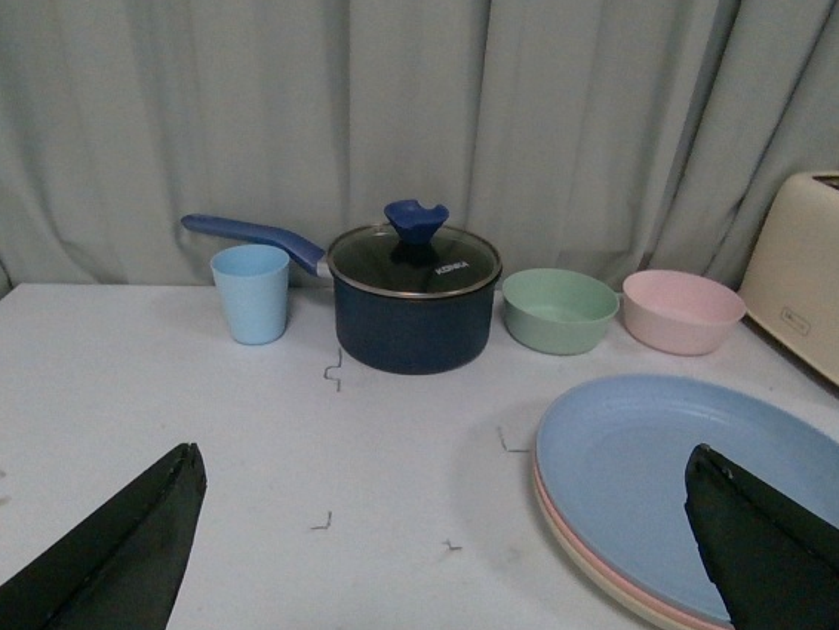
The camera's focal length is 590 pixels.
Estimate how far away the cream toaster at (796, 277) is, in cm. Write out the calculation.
Real size ≈ 18.3 cm
Edge pixels: (796, 175), (796, 355)
Apparent size = 355 - 175 = 180 px
Distance = focal length · real size / apparent size = 590 · 18.3 / 180 = 60.0 cm
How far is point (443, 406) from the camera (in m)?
0.523
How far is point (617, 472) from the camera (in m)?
0.443
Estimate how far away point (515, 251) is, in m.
0.664
